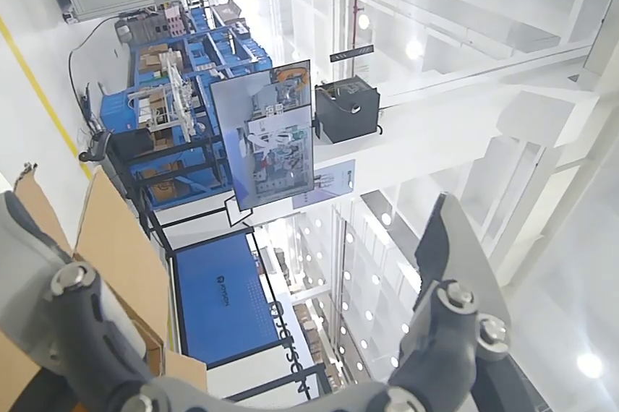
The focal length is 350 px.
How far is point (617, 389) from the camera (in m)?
3.455
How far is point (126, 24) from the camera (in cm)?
447.0
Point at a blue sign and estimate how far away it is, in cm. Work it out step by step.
Location: (226, 309)
Endpoints: (181, 310), (262, 286)
Apparent size = sqrt((262 - 181)^2 + (310 - 286)^2) = 84 px
Real size: about 76.5 cm
Depth = focal length * real size / apparent size = 350 * 76.5 / 84 = 318.8 cm
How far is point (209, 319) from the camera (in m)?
3.068
